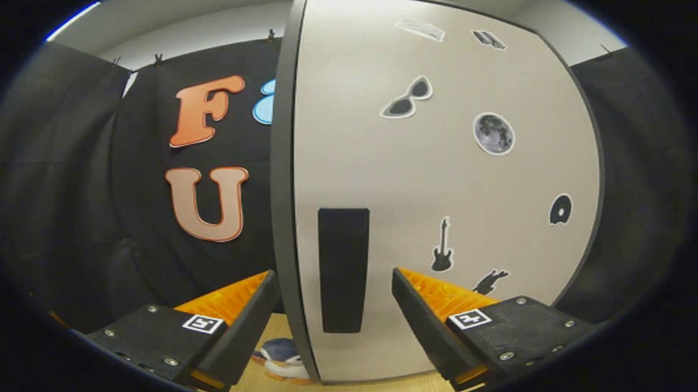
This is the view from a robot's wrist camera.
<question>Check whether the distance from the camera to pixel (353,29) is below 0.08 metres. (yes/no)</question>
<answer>no</answer>
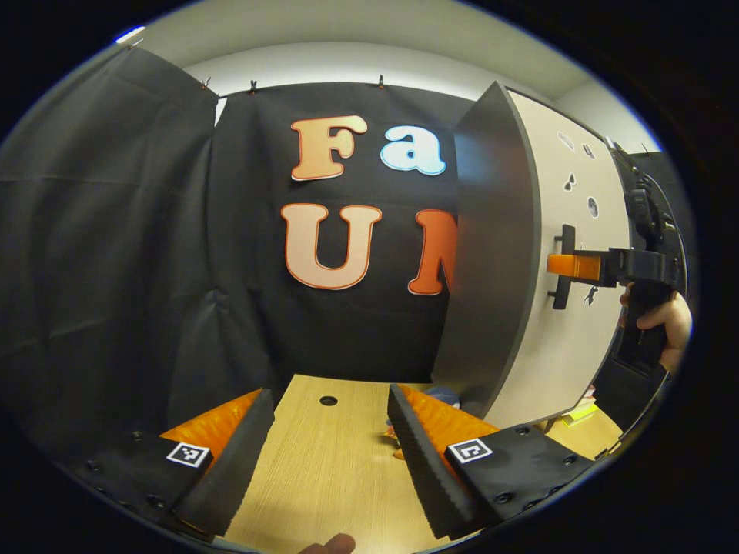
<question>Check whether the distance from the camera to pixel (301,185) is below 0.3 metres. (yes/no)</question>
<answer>no</answer>
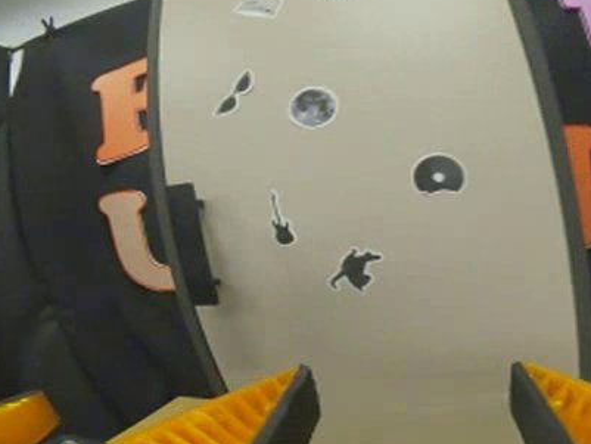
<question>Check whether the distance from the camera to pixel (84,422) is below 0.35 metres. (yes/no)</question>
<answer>no</answer>
